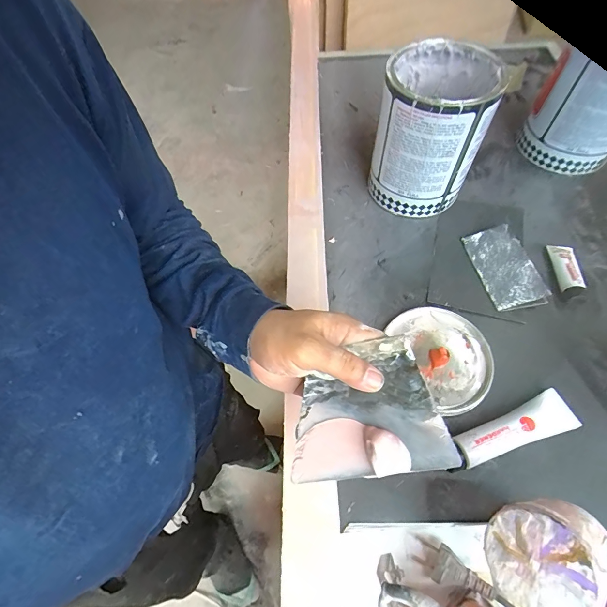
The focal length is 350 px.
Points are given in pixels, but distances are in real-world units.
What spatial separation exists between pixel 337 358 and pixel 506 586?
9.02 inches

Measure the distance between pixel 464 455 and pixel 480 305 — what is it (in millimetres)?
227

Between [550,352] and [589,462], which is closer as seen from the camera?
[589,462]

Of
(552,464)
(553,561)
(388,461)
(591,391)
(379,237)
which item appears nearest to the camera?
(388,461)

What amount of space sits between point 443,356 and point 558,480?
182 millimetres

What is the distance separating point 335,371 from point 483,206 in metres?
0.529

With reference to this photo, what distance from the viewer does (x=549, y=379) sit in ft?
1.524

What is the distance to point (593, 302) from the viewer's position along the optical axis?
20.29 inches

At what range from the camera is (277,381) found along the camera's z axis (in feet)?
1.011

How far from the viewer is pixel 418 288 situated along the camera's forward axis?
572 mm

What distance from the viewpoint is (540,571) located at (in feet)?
0.867

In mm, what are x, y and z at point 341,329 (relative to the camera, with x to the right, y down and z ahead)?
(30, 21, 286)

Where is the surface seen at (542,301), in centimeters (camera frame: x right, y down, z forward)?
(35.1, -0.2, 51.7)

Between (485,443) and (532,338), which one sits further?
(532,338)

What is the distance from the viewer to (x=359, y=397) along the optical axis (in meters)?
0.270

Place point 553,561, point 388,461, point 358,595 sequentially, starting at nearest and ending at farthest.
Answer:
point 388,461 < point 553,561 < point 358,595

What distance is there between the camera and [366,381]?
0.870 ft

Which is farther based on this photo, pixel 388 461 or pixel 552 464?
pixel 552 464

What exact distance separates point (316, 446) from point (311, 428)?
13mm

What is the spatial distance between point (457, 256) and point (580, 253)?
17.6 centimetres

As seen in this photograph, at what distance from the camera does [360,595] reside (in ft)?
1.201

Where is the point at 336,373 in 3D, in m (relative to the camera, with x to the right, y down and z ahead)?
(0.024, 0.052, 0.262)

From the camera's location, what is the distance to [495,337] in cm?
50.3
